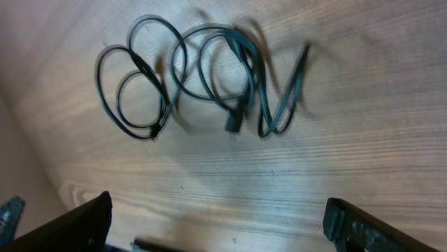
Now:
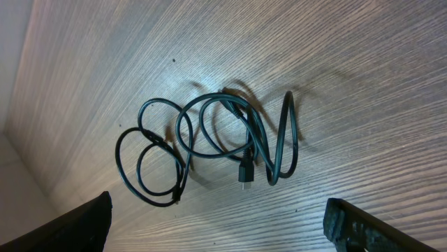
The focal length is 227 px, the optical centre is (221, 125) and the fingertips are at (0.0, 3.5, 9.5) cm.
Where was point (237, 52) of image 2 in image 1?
out of view
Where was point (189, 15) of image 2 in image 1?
out of view
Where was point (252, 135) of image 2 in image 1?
[251, 85]
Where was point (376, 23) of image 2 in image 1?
out of view
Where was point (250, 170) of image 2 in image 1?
[238, 122]
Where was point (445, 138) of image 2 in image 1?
[444, 129]
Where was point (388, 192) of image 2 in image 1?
[368, 171]
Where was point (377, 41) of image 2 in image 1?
[423, 6]
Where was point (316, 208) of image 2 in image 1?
[292, 172]
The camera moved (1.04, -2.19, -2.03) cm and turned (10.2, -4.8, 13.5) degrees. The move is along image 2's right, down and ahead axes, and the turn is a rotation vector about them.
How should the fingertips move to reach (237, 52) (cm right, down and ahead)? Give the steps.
In image 1: out of view, so can't triangulate
Depth ≈ 26.3 cm
Right of the camera = (x - centre x) · depth / focal length = (237 - 221) · 26.3 / 227 = 1.9 cm
Down from the camera = (y - centre y) · depth / focal length = (52 - 125) · 26.3 / 227 = -8.5 cm
From the fingertips = (right, down, depth) - fingertips = (1.9, -8.5, 26.3) - (0.0, 3.5, 9.5) = (1.9, -12.0, 16.8) cm
Between the fingers? no
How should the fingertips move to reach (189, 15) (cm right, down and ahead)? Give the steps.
In image 1: out of view, so can't triangulate
Depth ≈ 27.8 cm
Right of the camera = (x - centre x) · depth / focal length = (189 - 221) · 27.8 / 227 = -3.9 cm
Down from the camera = (y - centre y) · depth / focal length = (15 - 125) · 27.8 / 227 = -13.5 cm
From the fingertips = (right, down, depth) - fingertips = (-3.9, -13.5, 27.8) - (0.0, 3.5, 9.5) = (-3.9, -17.0, 18.3) cm
Between the fingers? no
